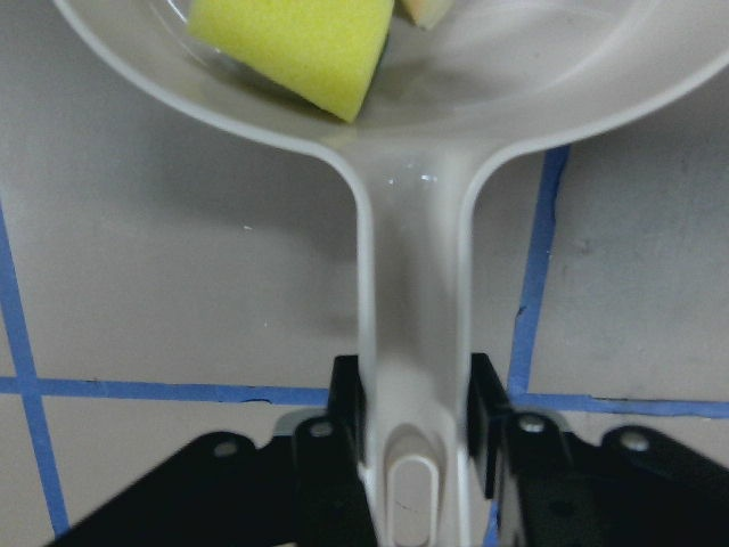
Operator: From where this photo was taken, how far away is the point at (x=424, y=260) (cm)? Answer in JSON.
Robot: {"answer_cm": 15.9}
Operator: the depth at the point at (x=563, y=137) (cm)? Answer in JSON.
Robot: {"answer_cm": 15.0}
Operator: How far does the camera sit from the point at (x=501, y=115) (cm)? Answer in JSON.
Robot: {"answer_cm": 18.8}
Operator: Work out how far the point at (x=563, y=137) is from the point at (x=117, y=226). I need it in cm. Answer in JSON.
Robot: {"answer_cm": 18.4}
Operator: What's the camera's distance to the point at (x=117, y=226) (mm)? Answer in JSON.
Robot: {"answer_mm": 231}
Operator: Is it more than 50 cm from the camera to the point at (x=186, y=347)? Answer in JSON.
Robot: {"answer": false}
